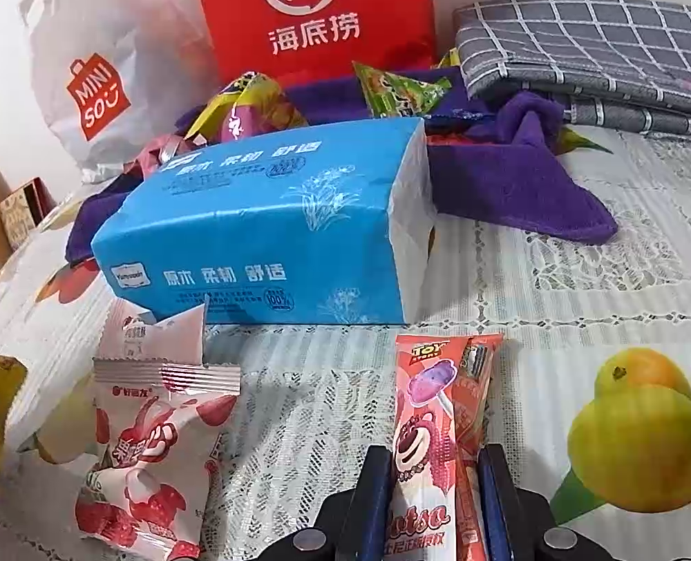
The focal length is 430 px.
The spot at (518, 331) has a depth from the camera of 15.1 cm.
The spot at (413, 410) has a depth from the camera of 11.2 cm.
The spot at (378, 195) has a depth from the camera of 14.1 cm.
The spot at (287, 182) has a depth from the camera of 15.8 cm.
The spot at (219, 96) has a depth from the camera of 29.9 cm.
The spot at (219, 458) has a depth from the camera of 13.9 cm.
